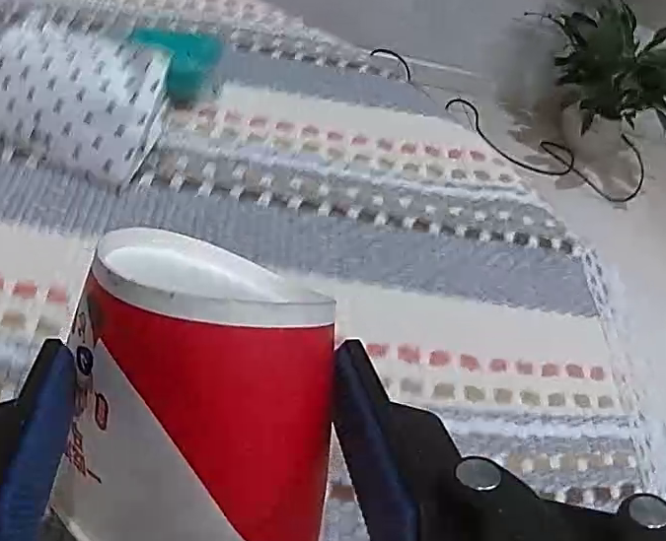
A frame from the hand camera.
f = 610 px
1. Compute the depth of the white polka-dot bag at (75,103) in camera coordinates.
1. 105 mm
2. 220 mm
2
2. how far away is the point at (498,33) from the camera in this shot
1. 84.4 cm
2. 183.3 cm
2
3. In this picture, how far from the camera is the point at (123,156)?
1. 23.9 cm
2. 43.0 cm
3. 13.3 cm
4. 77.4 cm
1
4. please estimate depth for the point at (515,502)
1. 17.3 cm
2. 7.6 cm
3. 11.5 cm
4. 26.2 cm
2
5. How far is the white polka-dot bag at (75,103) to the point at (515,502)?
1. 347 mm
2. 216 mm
2
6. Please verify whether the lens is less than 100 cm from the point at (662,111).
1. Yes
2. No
2
